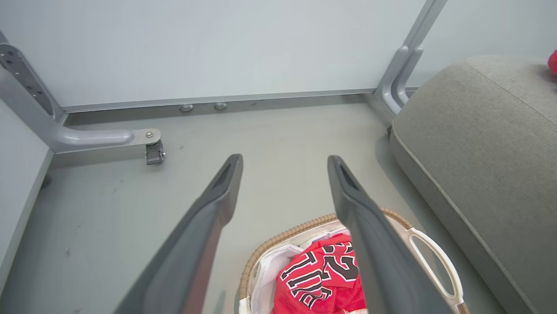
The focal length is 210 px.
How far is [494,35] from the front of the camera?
0.720 m

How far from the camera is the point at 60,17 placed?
357 millimetres

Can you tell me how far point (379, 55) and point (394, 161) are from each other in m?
0.333

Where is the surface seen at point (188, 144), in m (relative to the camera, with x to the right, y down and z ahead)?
(-0.245, -0.015, 0.571)

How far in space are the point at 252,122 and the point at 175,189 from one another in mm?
295

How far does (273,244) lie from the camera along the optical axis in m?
0.300

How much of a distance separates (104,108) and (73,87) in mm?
77

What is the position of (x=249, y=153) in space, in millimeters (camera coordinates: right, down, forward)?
(-79, 8, 584)

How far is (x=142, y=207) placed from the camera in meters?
0.447

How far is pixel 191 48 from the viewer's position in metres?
0.475

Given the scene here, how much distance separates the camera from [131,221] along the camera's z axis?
1.398ft

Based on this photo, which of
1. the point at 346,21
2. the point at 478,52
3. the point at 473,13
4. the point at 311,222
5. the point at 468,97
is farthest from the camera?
the point at 478,52

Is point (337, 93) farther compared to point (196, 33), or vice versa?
point (337, 93)

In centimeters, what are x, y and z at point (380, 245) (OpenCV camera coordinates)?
(3.1, 2.9, 6.3)

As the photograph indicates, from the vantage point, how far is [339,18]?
1.723 feet

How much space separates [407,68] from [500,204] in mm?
524

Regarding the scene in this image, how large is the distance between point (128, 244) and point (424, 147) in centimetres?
65.5

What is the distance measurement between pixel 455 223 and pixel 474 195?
8.5cm

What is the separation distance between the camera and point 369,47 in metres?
0.621

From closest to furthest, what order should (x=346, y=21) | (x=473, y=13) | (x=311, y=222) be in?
(x=311, y=222)
(x=346, y=21)
(x=473, y=13)

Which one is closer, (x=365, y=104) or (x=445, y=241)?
(x=445, y=241)

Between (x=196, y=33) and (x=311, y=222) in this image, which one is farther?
(x=196, y=33)

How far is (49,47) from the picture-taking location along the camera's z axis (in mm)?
385
